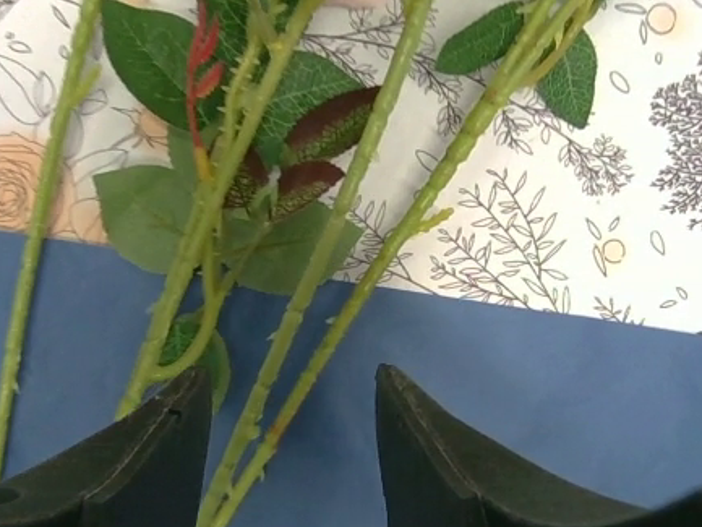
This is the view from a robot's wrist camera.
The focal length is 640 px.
Of the spot at (x=175, y=88) and the spot at (x=652, y=140), which one is farther from the camera? Reply in plain English. Answer: Between the spot at (x=652, y=140) and the spot at (x=175, y=88), the object deeper in the scene is the spot at (x=652, y=140).
How far is the spot at (x=584, y=375) from the spot at (x=652, y=140)? Reply in plain English. Answer: Measured point to point, the spot at (x=584, y=375) and the spot at (x=652, y=140) are 0.076 m apart.
The spot at (x=77, y=505) closer than the spot at (x=527, y=227)? Yes or no? Answer: yes
